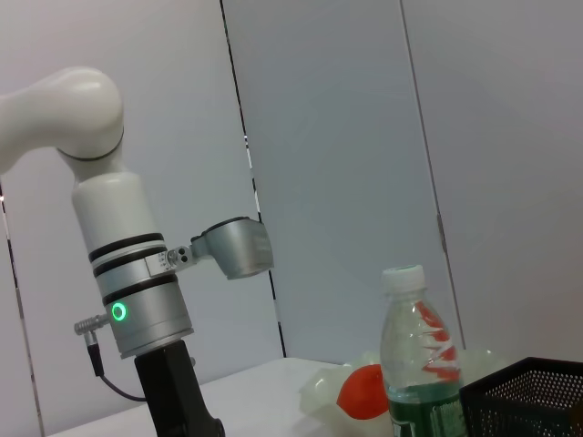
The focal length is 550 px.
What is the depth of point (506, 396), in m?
0.35
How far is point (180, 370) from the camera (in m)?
0.43
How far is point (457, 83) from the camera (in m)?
0.63
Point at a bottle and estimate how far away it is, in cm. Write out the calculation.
Position in the image: (422, 375)
Opposite edges: (381, 359), (455, 348)
Apparent size = sqrt((455 - 381)**2 + (359 - 348)**2) = 75 px
Actual size ~ 5.5 cm
Depth = focal length * actual size / apparent size = 550 * 5.5 / 75 = 40.3 cm
